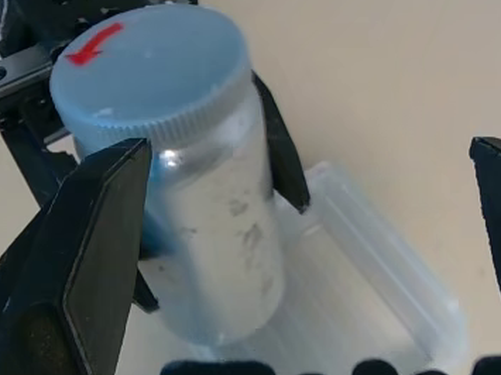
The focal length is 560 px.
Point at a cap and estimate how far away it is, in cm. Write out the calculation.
Location: (160, 72)
Edges: (55, 103), (248, 55)
Apparent span = √((248 − 55)² + (103 − 55)²) = 199 px
Physical span ≈ 5.0 cm
Distance = focal length × physical span ÷ apparent span = 560 × 5.0 ÷ 199 = 14.1 cm
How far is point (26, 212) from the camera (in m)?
0.316
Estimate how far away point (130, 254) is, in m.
0.107
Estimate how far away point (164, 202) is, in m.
0.147
